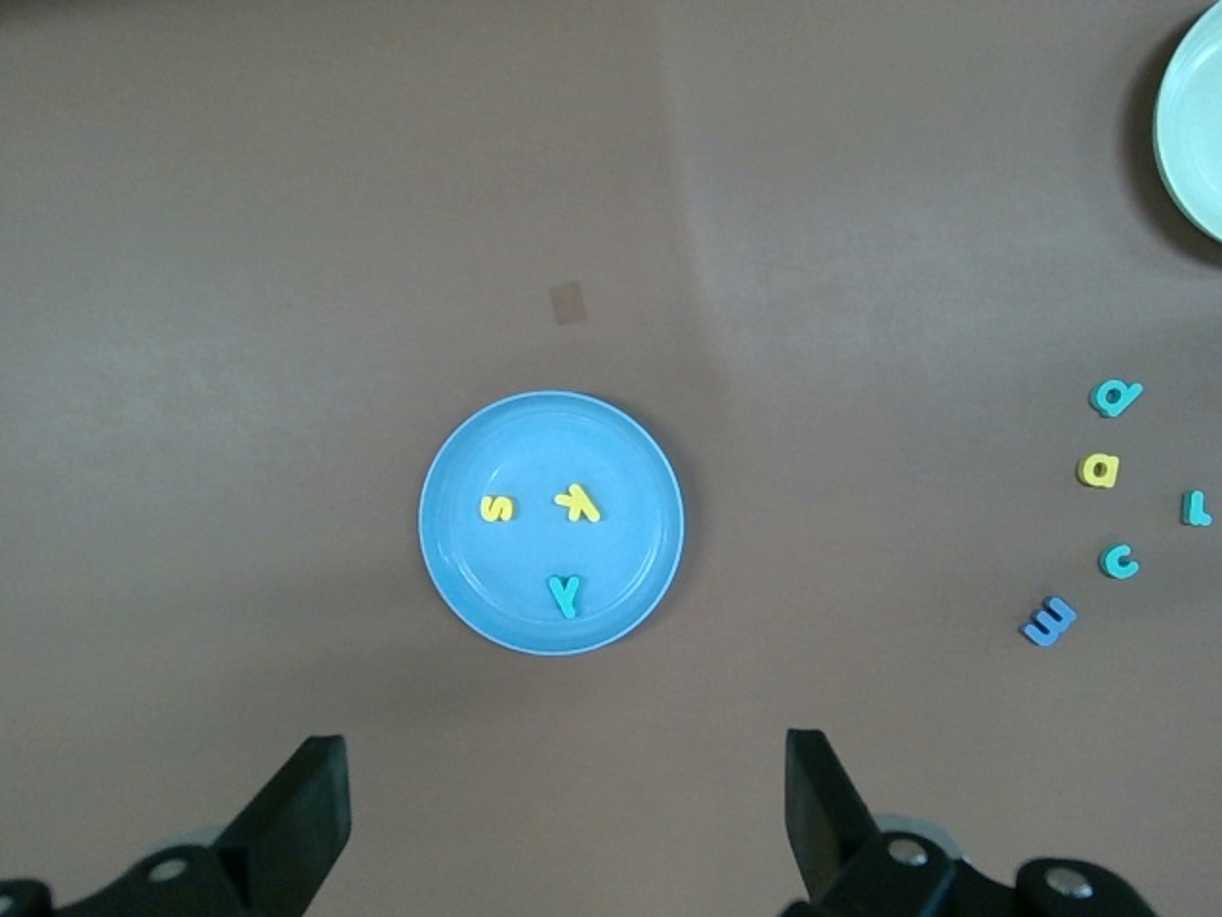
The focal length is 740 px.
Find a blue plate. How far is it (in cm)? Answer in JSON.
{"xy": [548, 581], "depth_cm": 56.8}
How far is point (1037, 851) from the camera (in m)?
0.577
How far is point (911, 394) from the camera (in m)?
0.557
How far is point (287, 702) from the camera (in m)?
0.590
